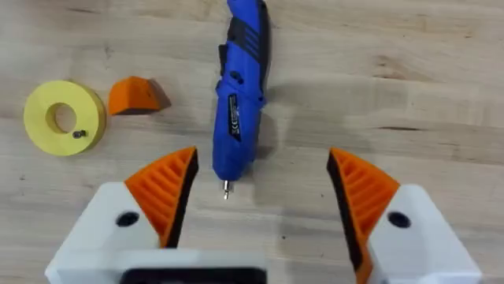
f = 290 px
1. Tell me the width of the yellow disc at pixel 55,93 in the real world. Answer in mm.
93 mm
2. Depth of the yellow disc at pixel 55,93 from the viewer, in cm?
33.7 cm
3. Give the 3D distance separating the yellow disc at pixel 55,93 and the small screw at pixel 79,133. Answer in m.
0.057 m
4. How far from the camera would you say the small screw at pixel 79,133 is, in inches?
13.1 in
